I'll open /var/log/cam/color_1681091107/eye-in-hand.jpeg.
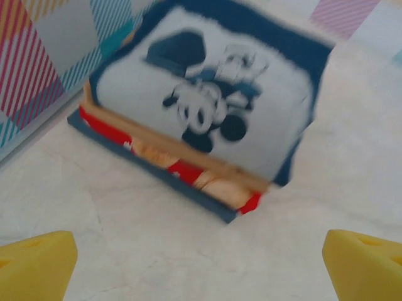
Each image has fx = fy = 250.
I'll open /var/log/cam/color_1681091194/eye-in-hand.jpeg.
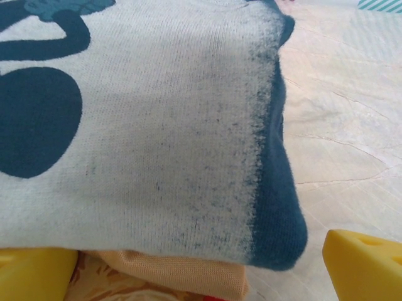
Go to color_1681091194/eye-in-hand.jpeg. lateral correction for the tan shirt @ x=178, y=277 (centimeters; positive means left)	0.7
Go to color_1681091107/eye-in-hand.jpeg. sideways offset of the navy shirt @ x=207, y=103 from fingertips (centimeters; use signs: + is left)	-0.8
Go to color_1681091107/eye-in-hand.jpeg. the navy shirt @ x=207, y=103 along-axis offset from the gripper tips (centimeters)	14.4
